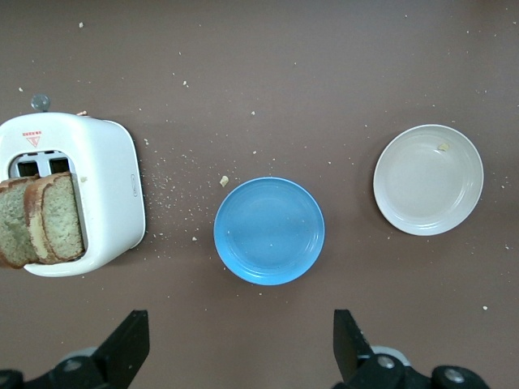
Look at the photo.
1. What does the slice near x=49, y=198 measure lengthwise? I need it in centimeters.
~10.6 cm
